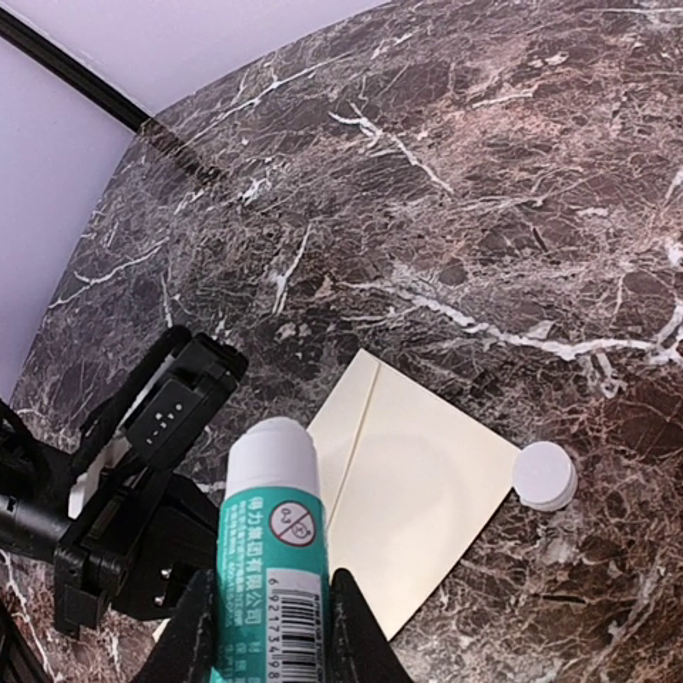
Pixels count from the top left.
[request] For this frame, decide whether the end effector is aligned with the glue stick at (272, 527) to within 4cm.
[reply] Yes.
